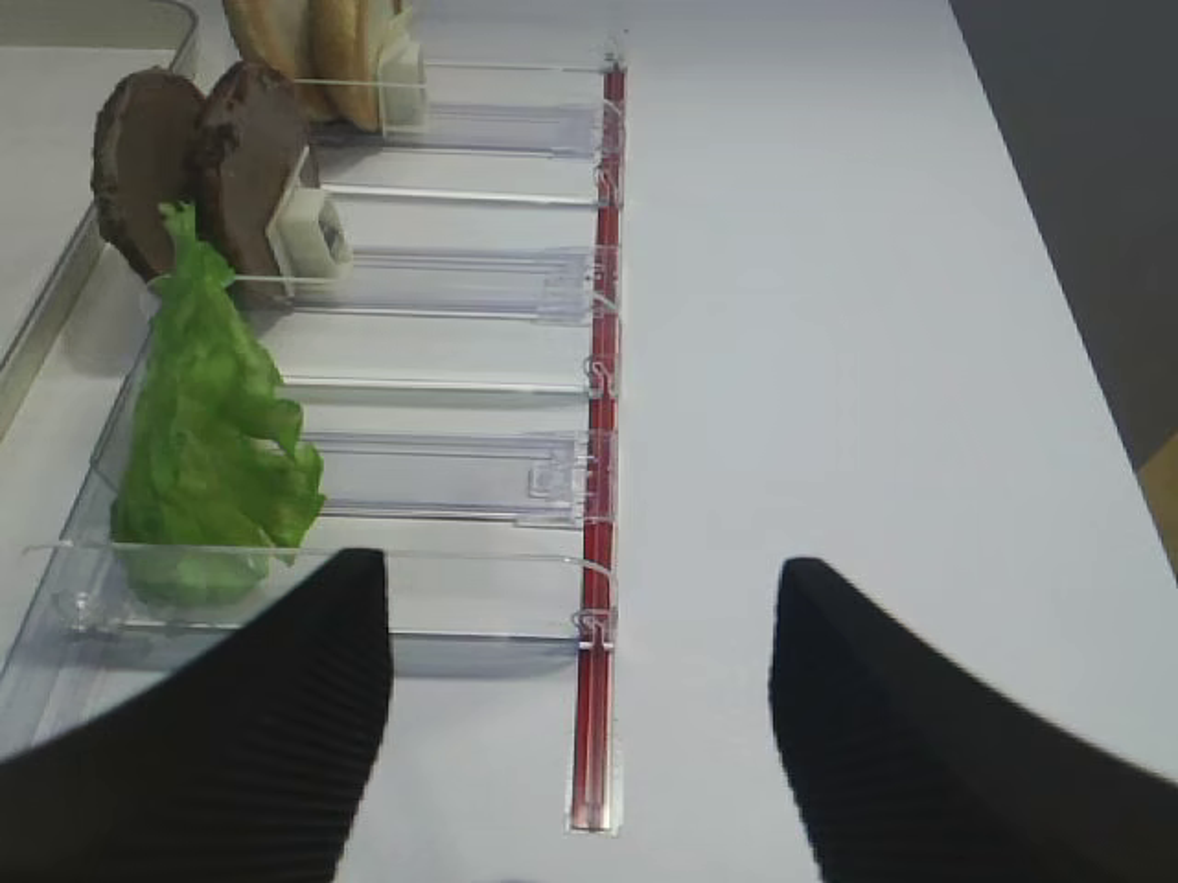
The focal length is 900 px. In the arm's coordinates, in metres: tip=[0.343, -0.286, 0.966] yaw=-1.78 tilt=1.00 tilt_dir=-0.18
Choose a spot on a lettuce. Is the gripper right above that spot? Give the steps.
Lettuce: pixel (203, 451)
Going straight down, the gripper lands at: (612, 843)
Gap right in the picture ≈ -0.122 m
Gap up in the picture ≈ 0.099 m
Picture right, in the arm's axes = (cos(yaw), sin(yaw)) = (cos(-1.78), sin(-1.78)) = (-0.208, -0.978)
Picture up, in the arm's axes = (-sin(yaw), cos(yaw)) = (0.978, -0.208)
Move = gap right × picture right + gap up × picture up = -0.122 × (-0.208, -0.978) + 0.099 × (0.978, -0.208) = (0.122, 0.099) m
Target = tip + move = (0.343, -0.286) + (0.122, 0.099) = (0.465, -0.187) m
Length of the move = √(0.122² + 0.099²) = 0.157 m
Lined up (within 0.02 m)? 0.157 ≥ 0.02, so no
